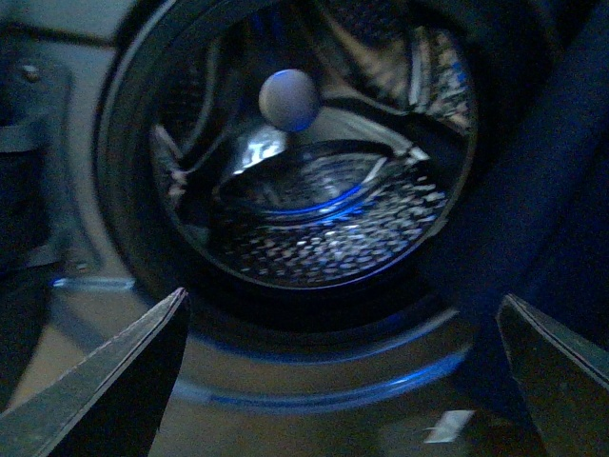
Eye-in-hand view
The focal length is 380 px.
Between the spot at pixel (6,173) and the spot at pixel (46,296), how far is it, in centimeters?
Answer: 10.3 centimeters.
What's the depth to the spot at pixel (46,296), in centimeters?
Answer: 28.3 centimeters.
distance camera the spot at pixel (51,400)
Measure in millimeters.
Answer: 62 millimeters.
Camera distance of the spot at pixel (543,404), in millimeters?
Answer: 82 millimeters.
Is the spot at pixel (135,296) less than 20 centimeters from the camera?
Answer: No.
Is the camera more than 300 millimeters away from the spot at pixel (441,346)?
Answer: Yes.
